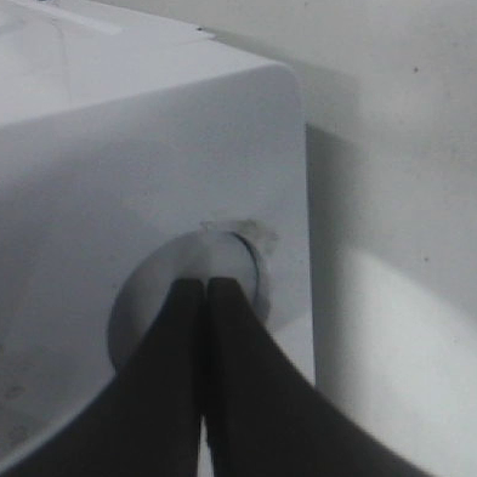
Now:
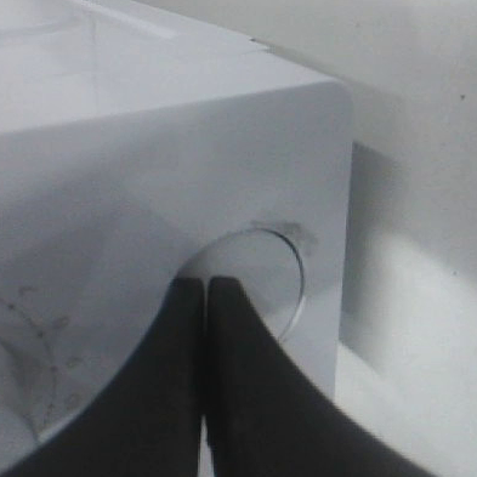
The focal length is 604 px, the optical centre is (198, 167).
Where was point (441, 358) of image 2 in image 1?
[422, 350]
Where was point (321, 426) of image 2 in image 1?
on the gripper
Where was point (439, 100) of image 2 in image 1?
[393, 75]
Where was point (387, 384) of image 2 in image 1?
[372, 380]
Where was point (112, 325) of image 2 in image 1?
[53, 348]
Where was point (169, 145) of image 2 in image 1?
[95, 147]
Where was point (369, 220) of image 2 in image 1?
[337, 209]
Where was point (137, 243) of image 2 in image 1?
[71, 257]
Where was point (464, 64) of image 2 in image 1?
[413, 35]
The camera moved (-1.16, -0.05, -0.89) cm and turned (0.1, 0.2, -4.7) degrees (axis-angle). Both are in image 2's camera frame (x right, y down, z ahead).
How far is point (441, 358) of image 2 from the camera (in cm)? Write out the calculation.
Match in image 1: (422, 350)
Lens distortion: small
Corrected for the turn = (422, 350) rotated by (-0.1, -0.2, 4.7) degrees = (404, 369)
Shift in x = 404 − 441 = -37 px
Pixels from centre = 404 − 198 = 206 px
Depth = (focal length × move right − pixels from centre × move ahead) ÷ shift = (604 × (-1.16) − 206 × (-0.89)) ÷ (-37) = (-700.64 − (-183.34)) ÷ (-37) = -517.3 ÷ (-37) = 14.0 cm
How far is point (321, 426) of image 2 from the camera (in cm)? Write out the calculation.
Match in image 1: it moves with the camera, so can't triangulate
Depth ≈ 7.1 cm
